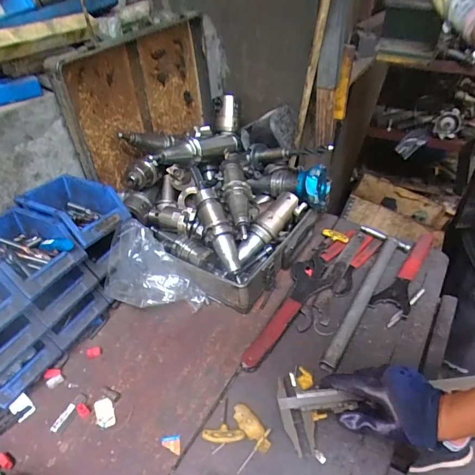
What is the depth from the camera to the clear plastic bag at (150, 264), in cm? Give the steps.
Edge pixels: (119, 224), (195, 311)
True size across the line of sight ≈ 20.8 cm
Apparent size = √((195 − 119)² + (311 − 224)²) = 116 px
Focal length ≈ 380 px
Distance from the camera = focal length × true size ÷ apparent size = 380 × 20.8 ÷ 116 = 68.1 cm
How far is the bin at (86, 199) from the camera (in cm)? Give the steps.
Edge pixels: (16, 199), (130, 217)
True size across the line of sight ≈ 19.6 cm
Apparent size = √((130 − 16)² + (217 − 199)²) = 115 px
Distance from the camera = focal length × true size ÷ apparent size = 380 × 19.6 ÷ 115 = 64.8 cm
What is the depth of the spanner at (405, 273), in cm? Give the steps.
Edge pixels: (432, 234), (401, 317)
True size across the line of sight ≈ 17.4 cm
Apparent size = √((432 − 401)² + (317 − 234)²) = 89 px
Distance from the camera = focal length × true size ÷ apparent size = 380 × 17.4 ÷ 89 = 74.3 cm
